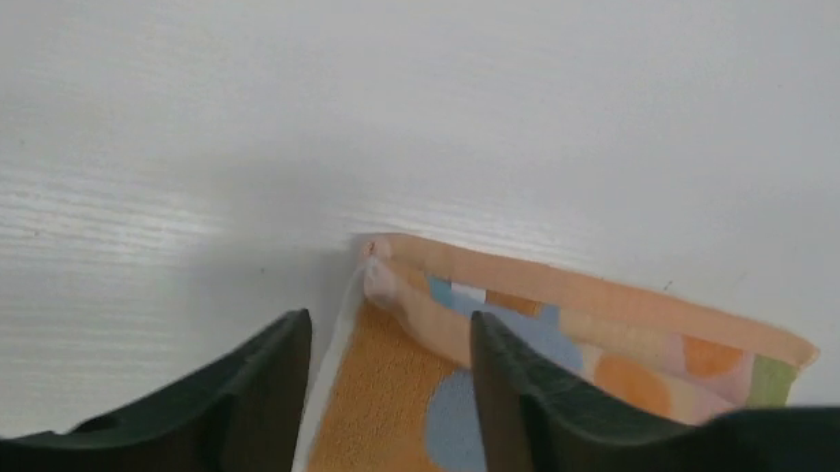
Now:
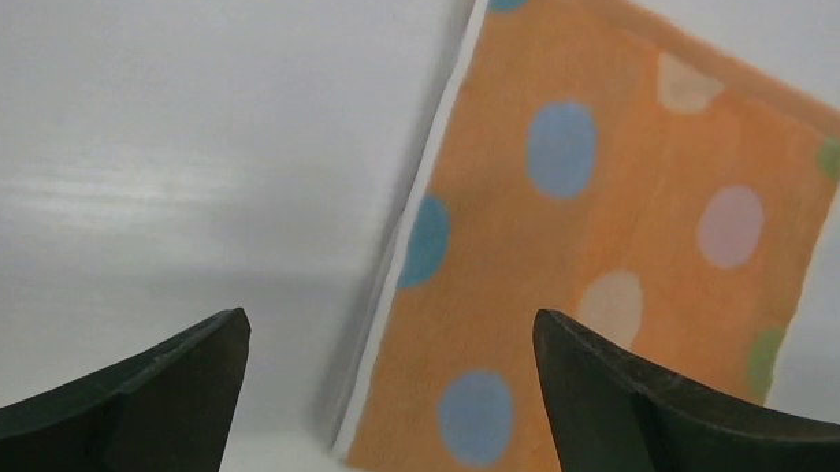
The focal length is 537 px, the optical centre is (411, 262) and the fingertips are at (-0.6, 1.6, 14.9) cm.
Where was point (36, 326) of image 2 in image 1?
out of view
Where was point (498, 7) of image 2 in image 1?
[374, 303]
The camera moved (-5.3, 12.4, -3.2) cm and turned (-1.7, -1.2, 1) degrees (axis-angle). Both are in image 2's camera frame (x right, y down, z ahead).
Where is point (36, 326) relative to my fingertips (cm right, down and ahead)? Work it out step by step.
In image 1: out of view, so can't triangulate
Depth ≈ 21.2 cm
Right of the camera ≈ -15.0 cm
Down from the camera ≈ 2.6 cm
Offset = (right, down, depth) - fingertips = (-15.0, 2.6, 21.2) - (-0.6, 1.6, 14.9) = (-14.4, 1.0, 6.3) cm
Between the fingers? no
